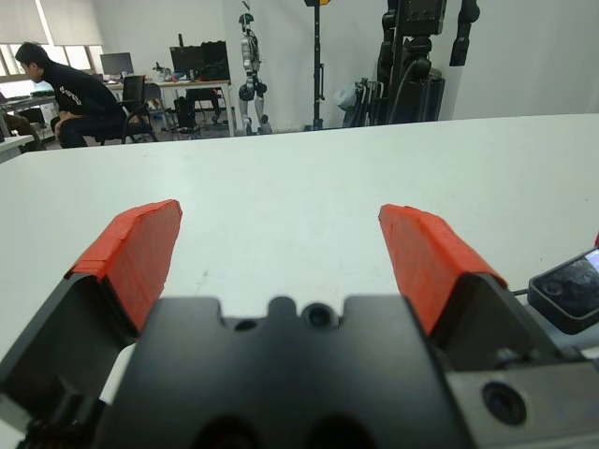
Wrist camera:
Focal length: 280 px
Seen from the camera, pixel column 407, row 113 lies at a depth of 174 cm.
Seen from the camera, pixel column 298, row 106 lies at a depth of 288 cm.
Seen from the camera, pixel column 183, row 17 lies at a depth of 345 cm.
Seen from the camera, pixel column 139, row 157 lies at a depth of 54 cm.
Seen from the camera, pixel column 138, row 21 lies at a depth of 358 cm.
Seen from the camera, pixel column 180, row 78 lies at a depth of 341 cm.
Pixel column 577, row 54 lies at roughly 168 cm from the camera.
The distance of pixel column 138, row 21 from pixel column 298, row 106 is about 257 cm.
